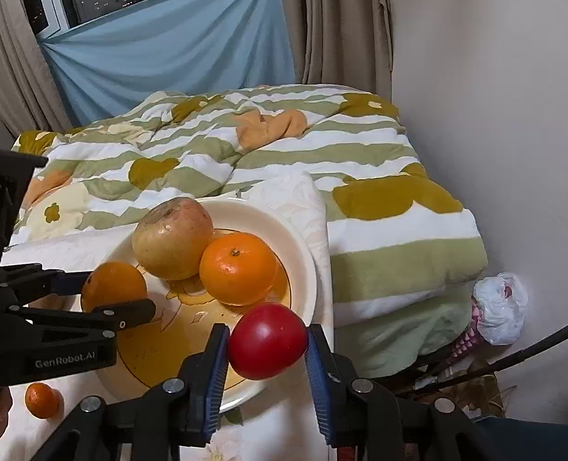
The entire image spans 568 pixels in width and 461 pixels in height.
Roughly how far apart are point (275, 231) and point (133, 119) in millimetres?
1060

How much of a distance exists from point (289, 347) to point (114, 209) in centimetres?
70.2

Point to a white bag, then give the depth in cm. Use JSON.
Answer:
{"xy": [500, 300], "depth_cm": 44.7}

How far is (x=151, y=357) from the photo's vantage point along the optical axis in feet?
0.611

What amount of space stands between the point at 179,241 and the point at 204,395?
14.6 centimetres

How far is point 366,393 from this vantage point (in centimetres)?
6.9

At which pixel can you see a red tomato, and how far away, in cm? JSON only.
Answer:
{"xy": [266, 340], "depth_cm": 10.1}

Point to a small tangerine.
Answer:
(42, 400)

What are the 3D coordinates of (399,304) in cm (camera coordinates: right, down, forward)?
(17.8, 10.7, 38.9)

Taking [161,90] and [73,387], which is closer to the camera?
[73,387]

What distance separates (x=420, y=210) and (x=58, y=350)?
441mm

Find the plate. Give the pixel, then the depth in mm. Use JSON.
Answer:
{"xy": [305, 262], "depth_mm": 203}

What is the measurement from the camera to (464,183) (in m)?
0.672

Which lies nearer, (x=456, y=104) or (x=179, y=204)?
(x=179, y=204)

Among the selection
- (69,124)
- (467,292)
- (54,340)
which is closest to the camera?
(54,340)

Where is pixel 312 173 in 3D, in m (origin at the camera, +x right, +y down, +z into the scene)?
(0.065, -0.131, 0.629)

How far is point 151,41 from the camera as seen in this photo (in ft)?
3.475

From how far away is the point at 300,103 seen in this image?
0.870m

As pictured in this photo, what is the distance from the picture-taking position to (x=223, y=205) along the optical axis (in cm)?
26.2

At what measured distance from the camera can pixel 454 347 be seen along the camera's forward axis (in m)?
0.560

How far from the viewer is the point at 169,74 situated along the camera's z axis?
3.966 feet

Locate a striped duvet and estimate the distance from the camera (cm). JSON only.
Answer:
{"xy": [265, 157], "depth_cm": 71.7}
